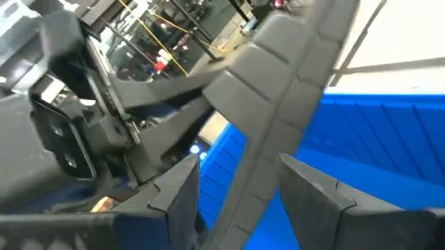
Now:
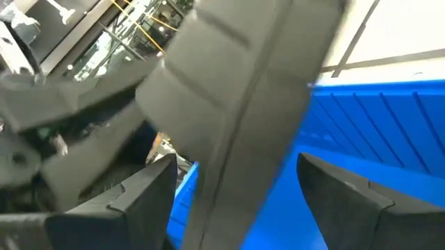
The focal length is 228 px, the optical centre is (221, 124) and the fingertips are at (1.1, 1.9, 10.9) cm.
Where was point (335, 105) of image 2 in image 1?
[338, 113]
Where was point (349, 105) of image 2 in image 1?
[351, 113]
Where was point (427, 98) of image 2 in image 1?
[424, 111]
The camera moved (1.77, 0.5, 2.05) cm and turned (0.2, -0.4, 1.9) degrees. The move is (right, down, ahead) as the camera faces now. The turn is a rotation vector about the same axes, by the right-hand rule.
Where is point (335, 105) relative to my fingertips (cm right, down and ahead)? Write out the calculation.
In image 1: (338, 113)
Lens distortion: small
Without the rotation = (338, 113) rotated by (-0.2, 0.4, -1.9) degrees = (340, 110)
Disparity in x = 340 - 335 = 5 px, too small to triangulate
Depth ≈ 32.5 cm
Right of the camera ≈ 16.4 cm
Down from the camera ≈ -2.6 cm
From the fingertips = (right, down, depth) - fingertips = (16.4, -2.6, 32.5) - (1.1, 1.9, 10.9) = (15.3, -4.5, 21.6) cm
Between the fingers? no
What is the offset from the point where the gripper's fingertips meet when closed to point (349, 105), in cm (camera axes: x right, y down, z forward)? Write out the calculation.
In image 1: (351, 113)
Lens distortion: small
Without the rotation = (351, 113) rotated by (-0.2, 0.4, -1.9) degrees = (353, 109)
Disparity in x = 353 - 349 = 4 px, too small to triangulate
Depth ≈ 30.6 cm
Right of the camera ≈ 17.4 cm
Down from the camera ≈ -2.5 cm
From the fingertips = (right, down, depth) - fingertips = (17.4, -2.5, 30.6) - (1.1, 1.9, 10.9) = (16.3, -4.4, 19.7) cm
Between the fingers? no
